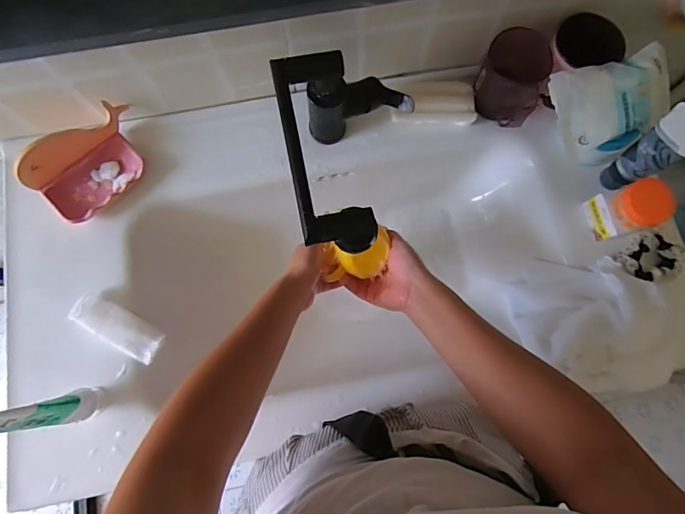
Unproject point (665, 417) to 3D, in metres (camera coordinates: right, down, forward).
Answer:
(1.048, 0.520, 1.352)

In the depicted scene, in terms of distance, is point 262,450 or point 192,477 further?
point 262,450

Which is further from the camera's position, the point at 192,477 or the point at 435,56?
the point at 435,56

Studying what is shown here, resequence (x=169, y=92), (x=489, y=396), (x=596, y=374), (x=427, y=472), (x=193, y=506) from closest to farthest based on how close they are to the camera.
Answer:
(x=193, y=506) < (x=427, y=472) < (x=489, y=396) < (x=596, y=374) < (x=169, y=92)

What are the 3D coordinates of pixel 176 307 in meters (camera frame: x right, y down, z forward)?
(-0.232, 0.070, 0.604)

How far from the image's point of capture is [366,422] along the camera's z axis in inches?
15.19

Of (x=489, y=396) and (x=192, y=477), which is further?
(x=489, y=396)

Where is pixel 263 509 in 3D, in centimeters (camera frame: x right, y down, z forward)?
(-7.1, 22.7, 39.0)

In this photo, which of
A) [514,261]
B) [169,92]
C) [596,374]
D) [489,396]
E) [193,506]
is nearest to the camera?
[193,506]

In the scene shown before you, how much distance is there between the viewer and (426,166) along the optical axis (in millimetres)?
656

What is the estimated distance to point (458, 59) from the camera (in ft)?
1.906

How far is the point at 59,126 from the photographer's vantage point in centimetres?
57.9

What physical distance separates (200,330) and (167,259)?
4.41 inches

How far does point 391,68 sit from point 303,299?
13.65 inches

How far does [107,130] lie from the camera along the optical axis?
56.3 centimetres

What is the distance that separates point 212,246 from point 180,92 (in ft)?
0.713

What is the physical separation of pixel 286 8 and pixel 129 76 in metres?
0.282

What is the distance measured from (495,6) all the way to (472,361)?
0.424 metres

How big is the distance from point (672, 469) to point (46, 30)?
5.955ft

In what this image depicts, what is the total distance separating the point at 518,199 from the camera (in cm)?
62.7

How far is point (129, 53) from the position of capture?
0.491m

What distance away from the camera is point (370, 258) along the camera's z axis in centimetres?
53.0

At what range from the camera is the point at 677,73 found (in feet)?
2.342
